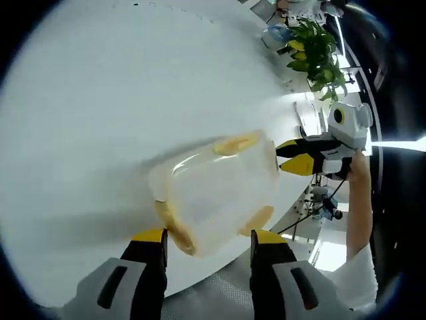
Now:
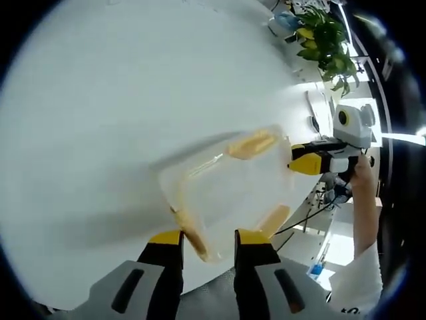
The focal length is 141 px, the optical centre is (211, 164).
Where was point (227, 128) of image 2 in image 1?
[214, 132]
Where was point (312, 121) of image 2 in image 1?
[300, 130]
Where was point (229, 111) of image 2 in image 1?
[216, 116]
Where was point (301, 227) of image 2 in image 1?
[290, 236]
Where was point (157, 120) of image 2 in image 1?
[149, 120]
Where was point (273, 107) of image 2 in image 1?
[260, 115]
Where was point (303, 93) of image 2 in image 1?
[292, 103]
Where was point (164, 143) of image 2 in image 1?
[153, 142]
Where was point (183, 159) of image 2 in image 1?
[171, 159]
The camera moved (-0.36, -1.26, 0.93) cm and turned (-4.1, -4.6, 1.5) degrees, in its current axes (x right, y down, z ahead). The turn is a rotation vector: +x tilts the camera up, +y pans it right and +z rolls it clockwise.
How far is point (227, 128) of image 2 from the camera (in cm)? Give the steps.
In image 1: (214, 132)
Lens distortion: small
Corrected for the turn = (214, 132) rotated by (4.1, 4.6, -1.5) degrees = (225, 121)
Disparity in y = 121 - 128 = -7 px, too small to triangulate
Depth by eye ≈ 21.0 cm
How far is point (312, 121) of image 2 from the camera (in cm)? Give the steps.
In image 1: (300, 130)
Lens distortion: too large to triangulate
Depth by eye ≈ 47.1 cm
